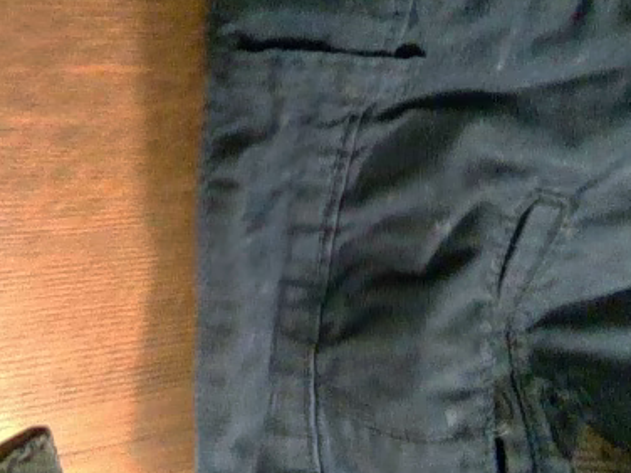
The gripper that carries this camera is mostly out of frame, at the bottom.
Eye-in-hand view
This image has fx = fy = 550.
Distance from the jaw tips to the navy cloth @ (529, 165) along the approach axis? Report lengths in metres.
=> Roughly 0.095 metres.
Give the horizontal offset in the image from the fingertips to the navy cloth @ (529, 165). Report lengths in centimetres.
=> That's 6.5 centimetres right.
